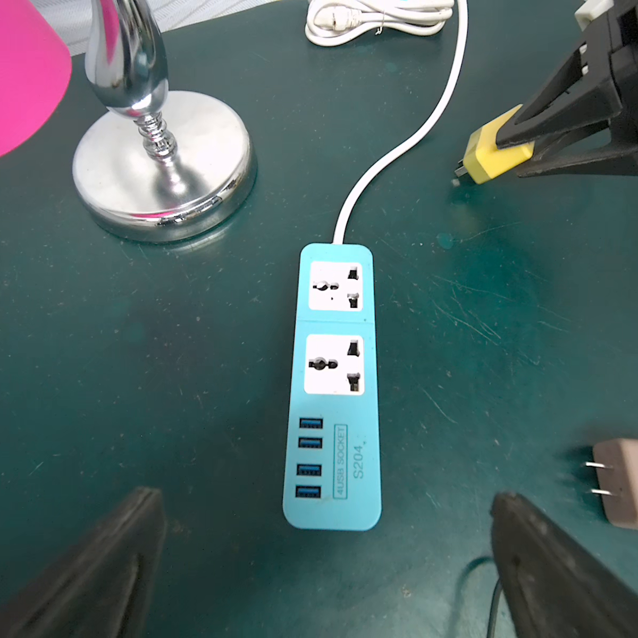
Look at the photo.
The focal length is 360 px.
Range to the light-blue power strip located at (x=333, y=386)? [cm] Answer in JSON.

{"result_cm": 19.8}

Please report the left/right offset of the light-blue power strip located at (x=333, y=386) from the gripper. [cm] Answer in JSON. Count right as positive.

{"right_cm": 0.2}

